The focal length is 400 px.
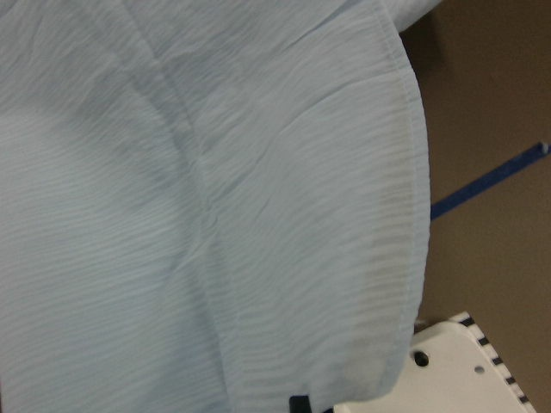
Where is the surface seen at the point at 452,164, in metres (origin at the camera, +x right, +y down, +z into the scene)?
(0.122, -0.028, 0.277)

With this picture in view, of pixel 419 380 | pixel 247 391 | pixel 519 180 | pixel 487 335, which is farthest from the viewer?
pixel 419 380

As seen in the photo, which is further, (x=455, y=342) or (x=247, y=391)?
(x=455, y=342)

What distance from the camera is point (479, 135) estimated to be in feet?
0.880

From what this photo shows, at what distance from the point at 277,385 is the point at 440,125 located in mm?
200

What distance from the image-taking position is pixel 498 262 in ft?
0.947

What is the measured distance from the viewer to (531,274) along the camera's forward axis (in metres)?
0.285

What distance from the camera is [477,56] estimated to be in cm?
25.7

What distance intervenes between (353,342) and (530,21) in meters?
0.225

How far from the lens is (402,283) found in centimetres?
19.3

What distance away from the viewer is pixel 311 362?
0.565 ft

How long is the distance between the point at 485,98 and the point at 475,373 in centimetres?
21.1

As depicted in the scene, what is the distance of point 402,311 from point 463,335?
161mm

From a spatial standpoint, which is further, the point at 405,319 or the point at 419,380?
the point at 419,380

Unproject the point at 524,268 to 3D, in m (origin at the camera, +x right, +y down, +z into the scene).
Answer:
(0.178, 0.046, 0.285)

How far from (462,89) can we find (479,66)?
0.055 feet

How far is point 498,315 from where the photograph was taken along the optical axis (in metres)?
0.299

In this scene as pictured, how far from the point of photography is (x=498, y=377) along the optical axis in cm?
31.1

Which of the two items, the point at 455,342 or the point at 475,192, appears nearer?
the point at 475,192

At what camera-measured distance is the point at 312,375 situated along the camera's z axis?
0.169 metres

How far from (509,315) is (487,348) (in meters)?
0.032

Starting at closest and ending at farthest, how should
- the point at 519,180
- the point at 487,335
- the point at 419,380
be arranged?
the point at 519,180, the point at 487,335, the point at 419,380

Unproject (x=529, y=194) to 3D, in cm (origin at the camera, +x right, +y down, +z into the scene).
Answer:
(17.2, -0.8, 27.1)
